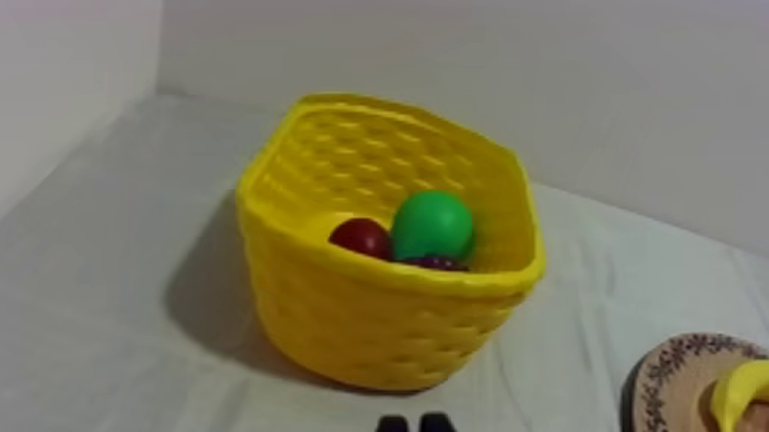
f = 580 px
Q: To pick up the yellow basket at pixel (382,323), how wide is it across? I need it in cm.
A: 16.4
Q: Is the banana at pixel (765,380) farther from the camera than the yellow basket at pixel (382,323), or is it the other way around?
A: banana
